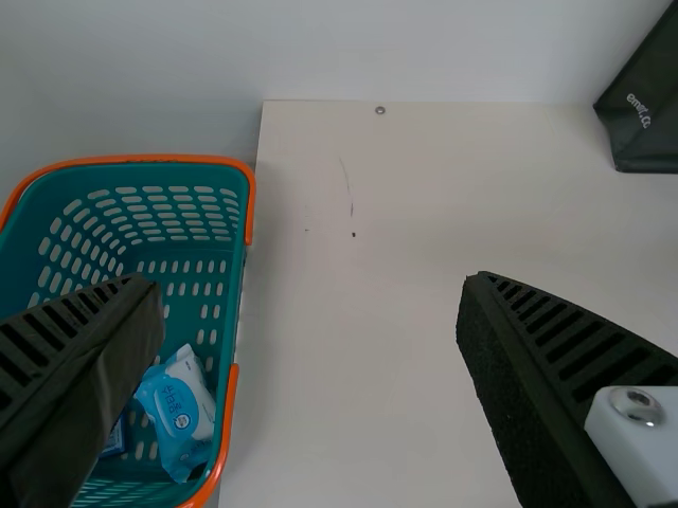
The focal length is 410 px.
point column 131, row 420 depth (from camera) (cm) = 53.3
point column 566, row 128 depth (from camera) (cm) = 58.1
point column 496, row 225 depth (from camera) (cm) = 51.0
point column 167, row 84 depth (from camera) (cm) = 57.2
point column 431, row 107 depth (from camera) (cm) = 60.0
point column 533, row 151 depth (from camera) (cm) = 56.2
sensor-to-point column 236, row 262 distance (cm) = 42.2
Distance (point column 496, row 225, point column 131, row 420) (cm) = 52.9
